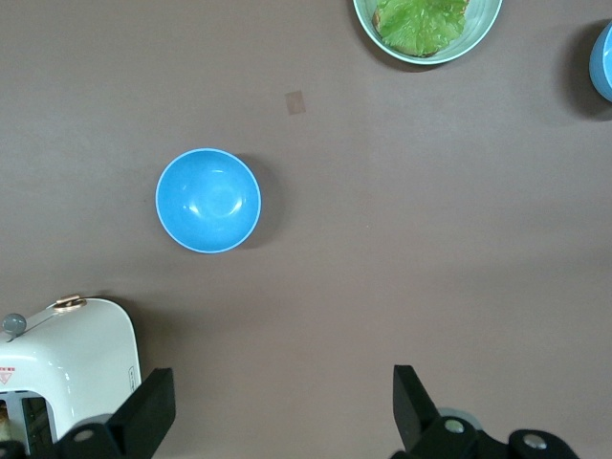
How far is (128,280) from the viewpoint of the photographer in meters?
0.541

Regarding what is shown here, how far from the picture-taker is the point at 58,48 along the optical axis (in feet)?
1.620

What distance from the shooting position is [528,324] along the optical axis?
563mm

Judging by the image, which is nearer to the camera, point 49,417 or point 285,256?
point 49,417

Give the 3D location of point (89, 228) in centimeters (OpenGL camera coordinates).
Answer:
(-31.5, 0.8, -52.9)

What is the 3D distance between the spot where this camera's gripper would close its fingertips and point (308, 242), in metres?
0.378

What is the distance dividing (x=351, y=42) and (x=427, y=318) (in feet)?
1.350

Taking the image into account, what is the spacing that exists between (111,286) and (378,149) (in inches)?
17.13

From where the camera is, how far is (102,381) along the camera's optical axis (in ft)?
1.476

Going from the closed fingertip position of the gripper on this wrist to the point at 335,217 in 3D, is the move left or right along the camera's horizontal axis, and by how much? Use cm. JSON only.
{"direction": "right", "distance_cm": 4.8}

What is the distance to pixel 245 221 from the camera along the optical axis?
1.661 feet

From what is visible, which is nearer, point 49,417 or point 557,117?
point 49,417

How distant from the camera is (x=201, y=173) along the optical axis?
0.507m

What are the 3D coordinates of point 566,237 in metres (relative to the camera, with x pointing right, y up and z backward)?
(0.383, -0.006, -0.545)

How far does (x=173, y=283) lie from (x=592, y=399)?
0.677m

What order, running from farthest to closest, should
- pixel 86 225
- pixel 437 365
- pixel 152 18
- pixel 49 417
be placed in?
pixel 437 365
pixel 86 225
pixel 152 18
pixel 49 417

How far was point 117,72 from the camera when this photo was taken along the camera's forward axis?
1.640 feet

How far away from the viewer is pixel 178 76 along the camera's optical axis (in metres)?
0.503

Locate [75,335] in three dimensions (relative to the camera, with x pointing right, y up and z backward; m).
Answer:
(-0.276, -0.120, -0.434)

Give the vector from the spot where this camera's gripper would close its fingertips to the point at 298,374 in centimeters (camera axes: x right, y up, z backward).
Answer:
(-0.5, -15.3, -40.3)

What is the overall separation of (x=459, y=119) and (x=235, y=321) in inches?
17.16

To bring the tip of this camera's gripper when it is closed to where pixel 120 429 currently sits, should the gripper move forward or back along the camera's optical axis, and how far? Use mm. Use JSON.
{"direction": "back", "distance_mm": 52}

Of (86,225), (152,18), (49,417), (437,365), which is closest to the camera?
(49,417)

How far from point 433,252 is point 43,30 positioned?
617 mm

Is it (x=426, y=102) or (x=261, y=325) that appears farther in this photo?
(x=261, y=325)

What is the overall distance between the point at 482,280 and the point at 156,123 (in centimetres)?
52.3

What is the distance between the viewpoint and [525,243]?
0.545 meters
